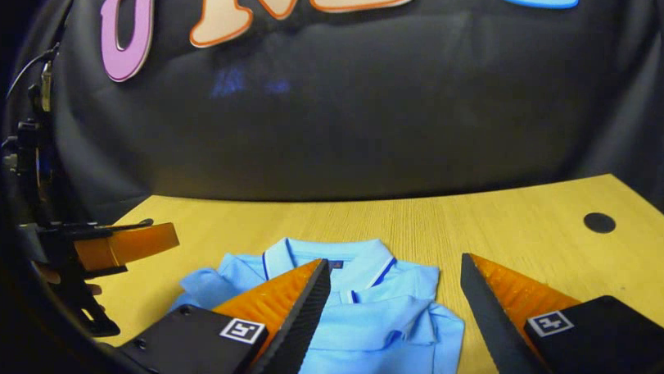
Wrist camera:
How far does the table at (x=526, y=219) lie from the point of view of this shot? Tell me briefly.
It's 28.8 centimetres away.
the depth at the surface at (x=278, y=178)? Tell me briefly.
It's 43.8 centimetres away.
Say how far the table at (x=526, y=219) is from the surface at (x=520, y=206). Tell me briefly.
My estimate is 3.6 centimetres.
